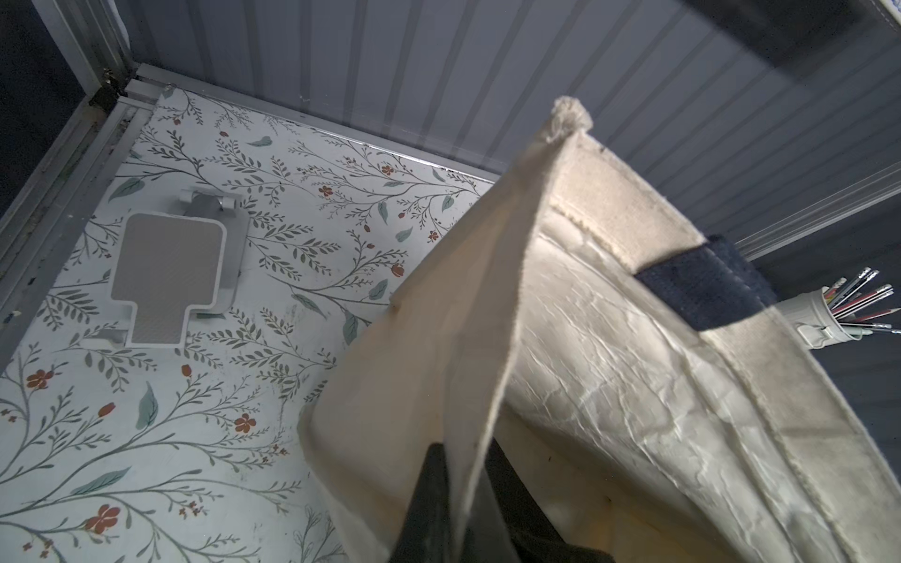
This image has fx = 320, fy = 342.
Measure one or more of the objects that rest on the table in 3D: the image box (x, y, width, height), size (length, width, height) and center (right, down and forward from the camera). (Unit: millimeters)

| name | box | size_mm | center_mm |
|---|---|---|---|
| gray tablet stand | [84, 190, 166, 159] | [157, 86, 68] | [-229, -22, 273] |

